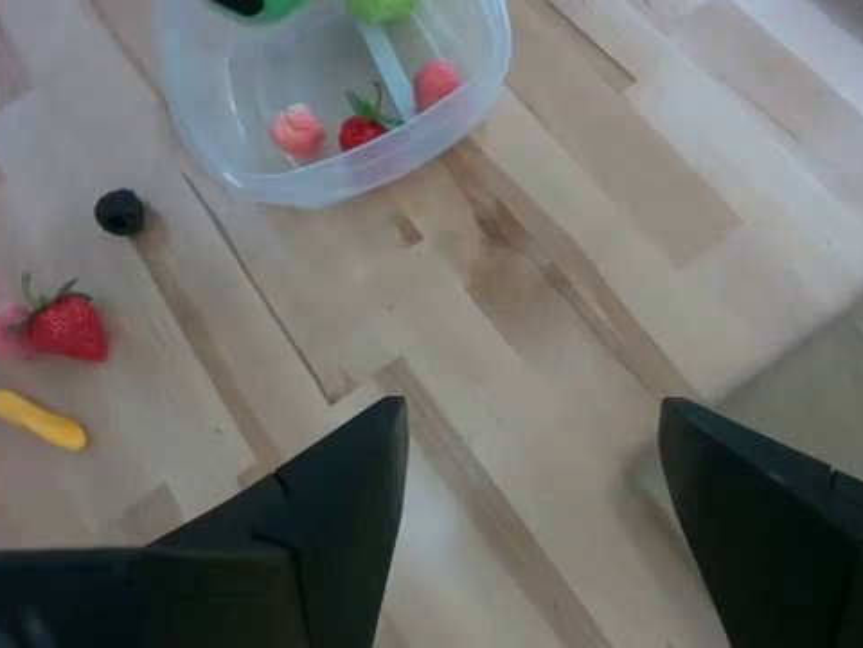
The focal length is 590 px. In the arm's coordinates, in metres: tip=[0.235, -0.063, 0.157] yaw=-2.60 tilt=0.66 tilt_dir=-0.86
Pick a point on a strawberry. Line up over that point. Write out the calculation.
Strawberry: at (62, 326)
Spot straight below the gripper: (563, 469)
Error right in the image ≈ -0.245 m
Error up in the image ≈ 0.066 m
Image right, in the arm's axes = (cos(yaw), sin(yaw)) = (cos(-2.60), sin(-2.60)) = (-0.857, -0.516)
Image up, in the arm's axes = (-sin(yaw), cos(yaw)) = (0.516, -0.857)
Move = error right × image right + error up × image up = -0.245 × (-0.857, -0.516) + 0.066 × (0.516, -0.857) = (0.244, 0.070) m
New position = tip + move = (0.235, -0.063) + (0.244, 0.070) = (0.479, 0.007) m
Length of the move = √(0.244² + 0.070²) = 0.254 m
Lined up before moving (within 0.02 m)? 0.254 ≥ 0.02, so no
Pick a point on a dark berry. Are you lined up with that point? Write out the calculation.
Dark berry: at (119, 209)
Spot straight below the gripper: (563, 469)
Error right in the image ≈ -0.234 m
Error up in the image ≈ 0.134 m
Image right, in the arm's axes = (cos(yaw), sin(yaw)) = (cos(-2.60), sin(-2.60)) = (-0.857, -0.516)
Image up, in the arm's axes = (-sin(yaw), cos(yaw)) = (0.516, -0.857)
Move = error right × image right + error up × image up = -0.234 × (-0.857, -0.516) + 0.134 × (0.516, -0.857) = (0.270, 0.006) m
New position = tip + move = (0.235, -0.063) + (0.270, 0.006) = (0.505, -0.057) m
Length of the move = √(0.270² + 0.006²) = 0.270 m
Lined up (within 0.02 m)? 0.270 ≥ 0.02, so no
